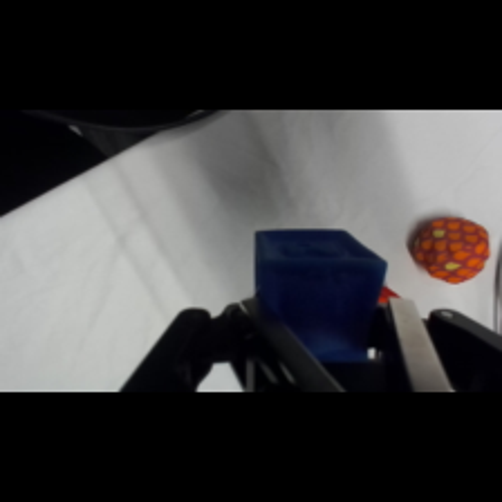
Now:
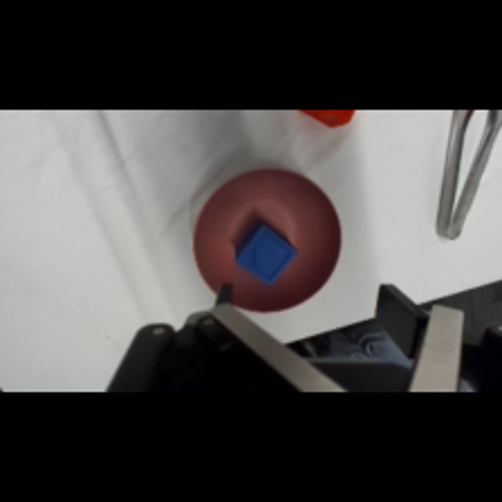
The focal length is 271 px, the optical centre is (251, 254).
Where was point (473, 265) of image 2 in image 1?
out of view
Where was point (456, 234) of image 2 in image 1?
out of view
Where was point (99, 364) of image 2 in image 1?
out of view
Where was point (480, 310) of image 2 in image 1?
out of view
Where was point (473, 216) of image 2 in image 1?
out of view
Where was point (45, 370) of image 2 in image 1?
out of view
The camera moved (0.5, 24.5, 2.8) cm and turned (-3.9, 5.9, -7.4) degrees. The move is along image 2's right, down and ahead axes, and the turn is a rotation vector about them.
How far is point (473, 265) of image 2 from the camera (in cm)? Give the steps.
Match in image 1: out of view, so can't triangulate
Estimated depth ≈ 40.9 cm
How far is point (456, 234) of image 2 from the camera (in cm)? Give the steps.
Match in image 1: out of view, so can't triangulate
Estimated depth ≈ 37.8 cm
